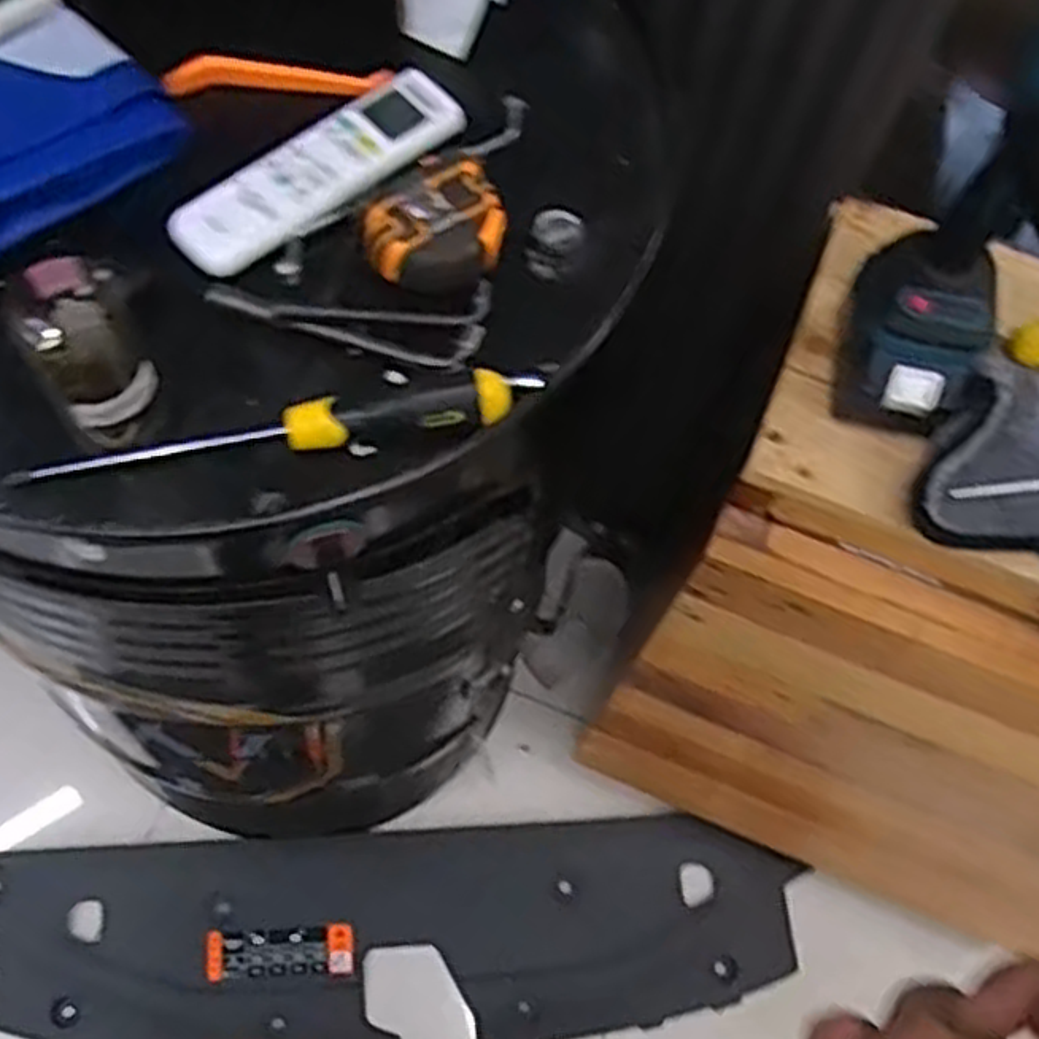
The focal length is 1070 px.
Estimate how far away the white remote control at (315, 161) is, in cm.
60.6
